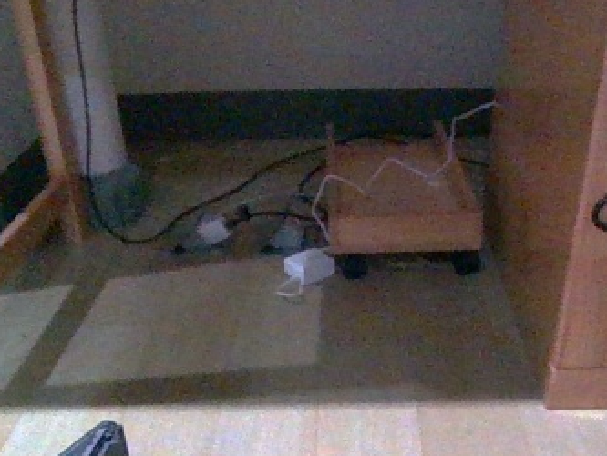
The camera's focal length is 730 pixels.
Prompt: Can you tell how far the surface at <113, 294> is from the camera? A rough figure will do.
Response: Roughly 47 in.

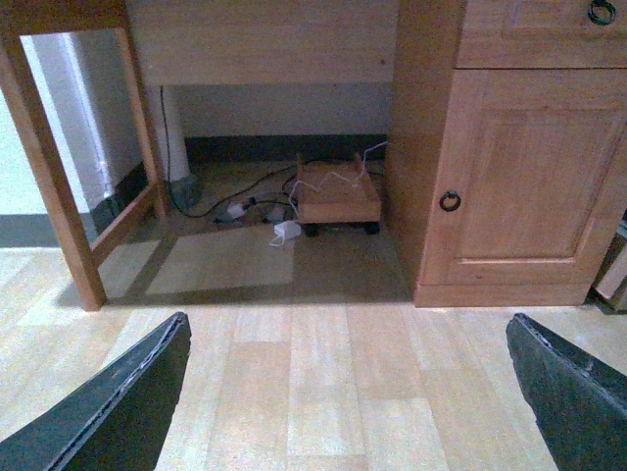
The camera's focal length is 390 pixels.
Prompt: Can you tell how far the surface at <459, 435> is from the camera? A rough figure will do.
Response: Roughly 26 in.

